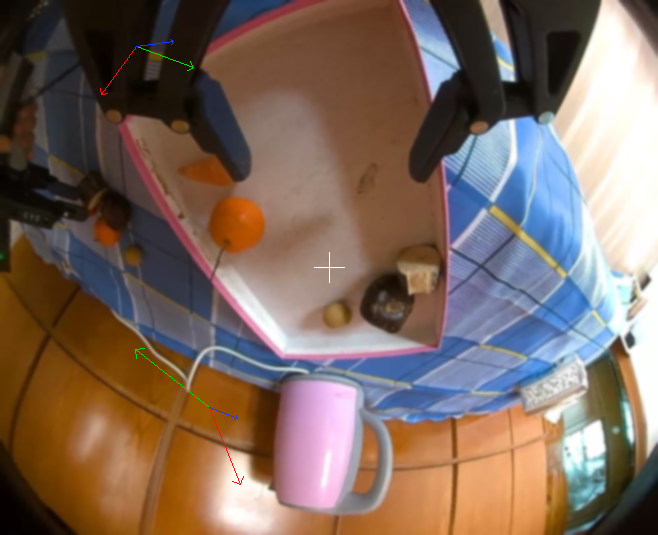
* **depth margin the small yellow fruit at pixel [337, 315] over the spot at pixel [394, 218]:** 5 centimetres
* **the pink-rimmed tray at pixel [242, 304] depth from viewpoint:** 23 centimetres
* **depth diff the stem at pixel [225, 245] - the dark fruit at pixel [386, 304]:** -4 centimetres
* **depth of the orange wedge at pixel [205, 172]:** 15 centimetres
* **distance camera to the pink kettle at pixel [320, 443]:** 29 centimetres
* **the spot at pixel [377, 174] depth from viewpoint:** 16 centimetres
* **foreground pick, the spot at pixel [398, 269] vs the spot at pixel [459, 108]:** the spot at pixel [459, 108]
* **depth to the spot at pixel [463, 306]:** 23 centimetres
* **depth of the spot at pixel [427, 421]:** 58 centimetres
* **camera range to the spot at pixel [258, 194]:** 17 centimetres
